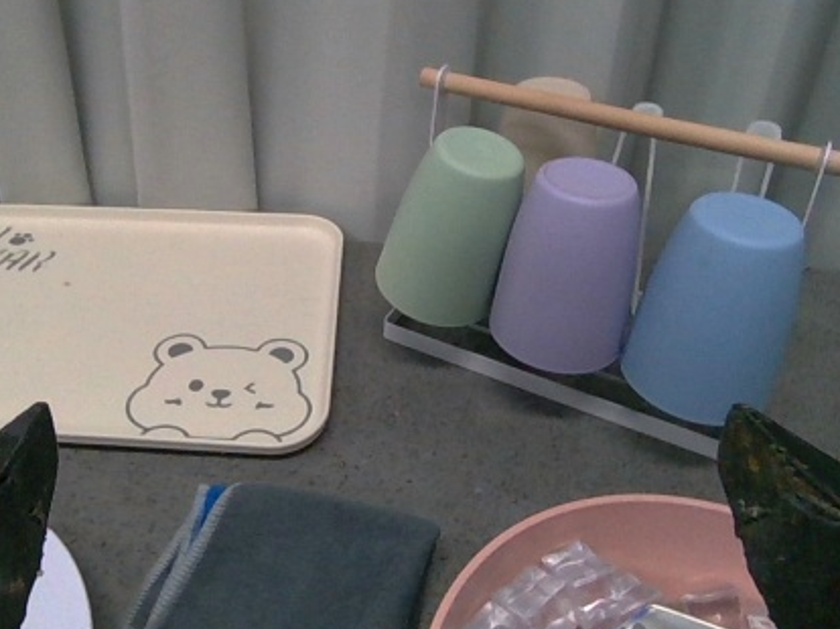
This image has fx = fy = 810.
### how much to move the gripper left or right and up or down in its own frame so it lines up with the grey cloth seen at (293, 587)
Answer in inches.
It's 0.6 inches left and 10.2 inches down.

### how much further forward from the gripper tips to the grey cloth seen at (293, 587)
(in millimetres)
About 170 millimetres, forward only.

